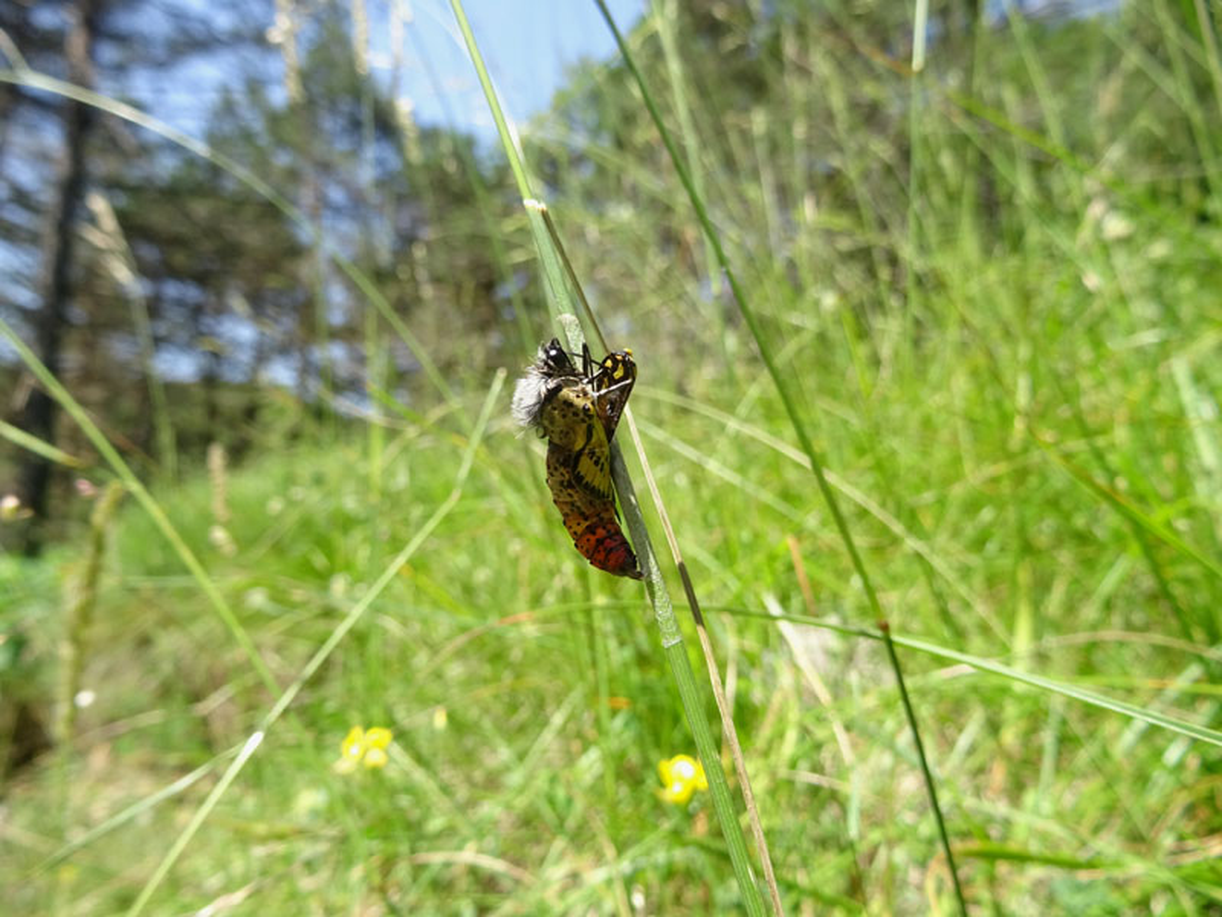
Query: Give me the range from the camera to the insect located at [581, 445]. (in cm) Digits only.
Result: 7.8
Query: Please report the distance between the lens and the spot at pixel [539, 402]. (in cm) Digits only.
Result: 7.9
